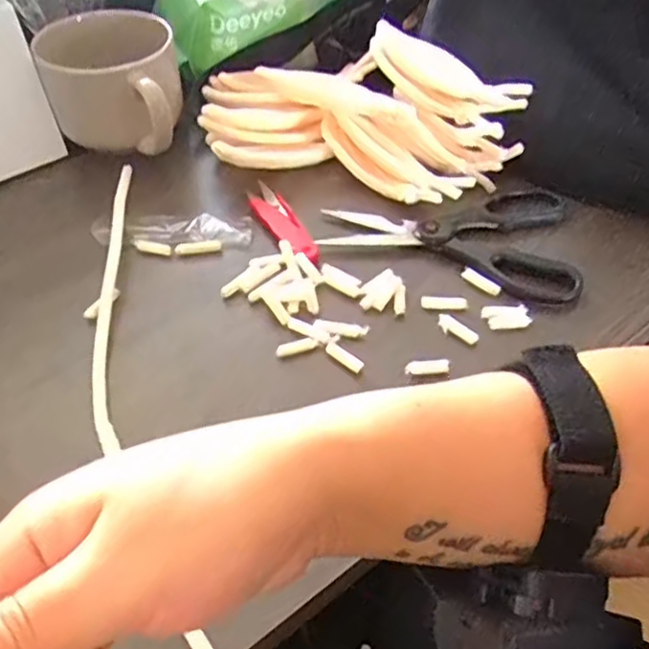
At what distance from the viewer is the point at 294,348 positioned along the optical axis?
0.412m

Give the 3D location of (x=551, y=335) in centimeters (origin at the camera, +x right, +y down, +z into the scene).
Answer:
(15.0, 0.7, 43.6)

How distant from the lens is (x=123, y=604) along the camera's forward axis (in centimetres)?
16.7

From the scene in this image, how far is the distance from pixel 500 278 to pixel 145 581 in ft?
1.122

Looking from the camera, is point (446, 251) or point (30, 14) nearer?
point (446, 251)

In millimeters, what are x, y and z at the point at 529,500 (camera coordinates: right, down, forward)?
(70, 60, 226)

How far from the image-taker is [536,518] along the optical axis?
22.7cm

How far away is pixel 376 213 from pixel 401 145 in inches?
2.86

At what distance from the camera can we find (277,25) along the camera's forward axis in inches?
24.15

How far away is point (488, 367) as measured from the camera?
0.417 m

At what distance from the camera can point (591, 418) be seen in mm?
232

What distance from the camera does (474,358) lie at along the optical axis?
0.417m

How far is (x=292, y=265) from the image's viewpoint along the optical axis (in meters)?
0.458

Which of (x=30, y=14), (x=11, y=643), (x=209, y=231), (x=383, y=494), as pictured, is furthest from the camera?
(x=30, y=14)

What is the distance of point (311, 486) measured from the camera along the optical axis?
19.6 cm

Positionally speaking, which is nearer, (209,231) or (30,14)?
(209,231)

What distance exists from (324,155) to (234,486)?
0.400m

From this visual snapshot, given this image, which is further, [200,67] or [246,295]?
[200,67]

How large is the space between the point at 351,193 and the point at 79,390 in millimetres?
251

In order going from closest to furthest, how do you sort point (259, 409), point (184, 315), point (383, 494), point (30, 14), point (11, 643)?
1. point (11, 643)
2. point (383, 494)
3. point (259, 409)
4. point (184, 315)
5. point (30, 14)

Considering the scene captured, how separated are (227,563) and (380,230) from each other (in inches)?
13.77

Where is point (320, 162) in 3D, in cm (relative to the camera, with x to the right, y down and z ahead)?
(-0.4, -13.3, 54.0)

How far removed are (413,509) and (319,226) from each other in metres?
0.318
